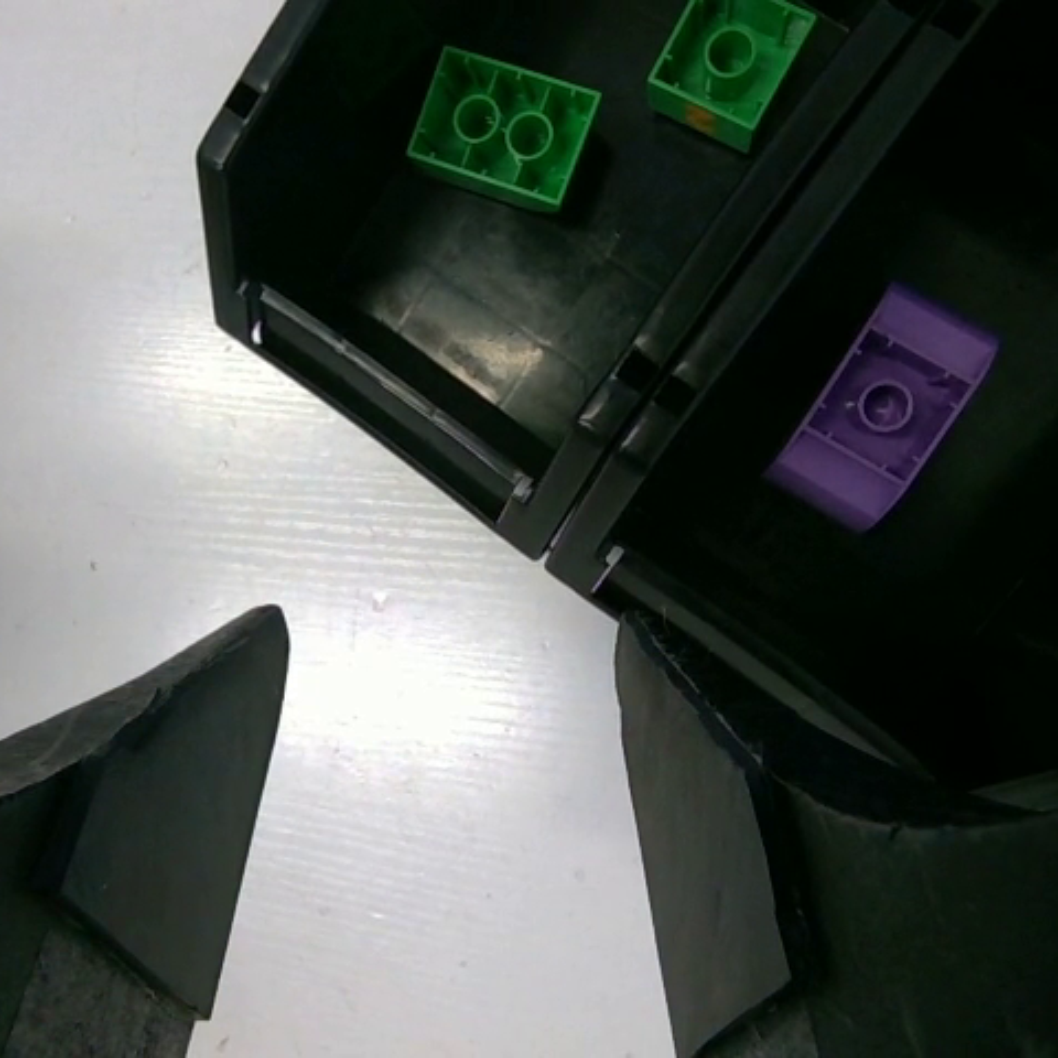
Sweeping across the image from its right edge, which of the green lego located at (501,131) or the purple lego located at (918,362) would the gripper draw level with first? The purple lego
Approaching the green lego located at (501,131) to sweep it over to the purple lego located at (918,362): come at it from the right or left, in camera terms? Left
